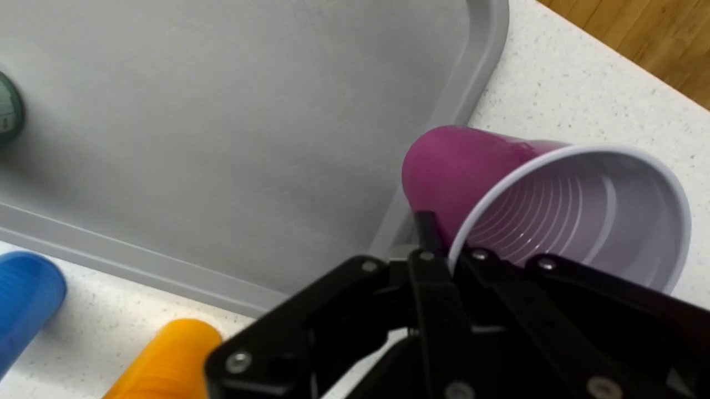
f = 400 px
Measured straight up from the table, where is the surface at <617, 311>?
20.4 centimeters.

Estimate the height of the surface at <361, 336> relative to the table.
19.5 centimeters.

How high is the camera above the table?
29.0 centimeters.

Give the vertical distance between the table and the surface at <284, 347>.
22.0 centimeters.

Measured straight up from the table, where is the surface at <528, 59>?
0.0 centimeters.

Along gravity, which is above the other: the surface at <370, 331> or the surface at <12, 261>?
The surface at <370, 331>.

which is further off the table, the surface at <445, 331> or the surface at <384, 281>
The surface at <445, 331>.

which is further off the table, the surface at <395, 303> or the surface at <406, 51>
The surface at <395, 303>.

